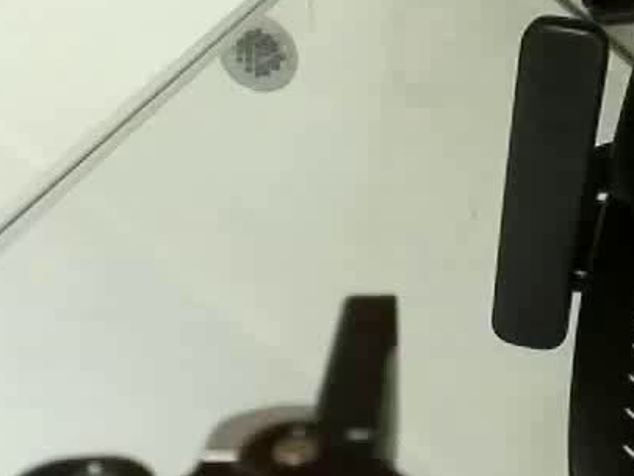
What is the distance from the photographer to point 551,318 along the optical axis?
796mm

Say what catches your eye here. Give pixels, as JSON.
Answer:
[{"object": "round drain", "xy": [260, 57]}]

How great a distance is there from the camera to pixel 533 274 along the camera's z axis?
782 millimetres

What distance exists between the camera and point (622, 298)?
811 millimetres

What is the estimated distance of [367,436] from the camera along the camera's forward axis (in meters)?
0.123

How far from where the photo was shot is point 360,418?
12.7 centimetres

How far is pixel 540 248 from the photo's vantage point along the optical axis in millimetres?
770
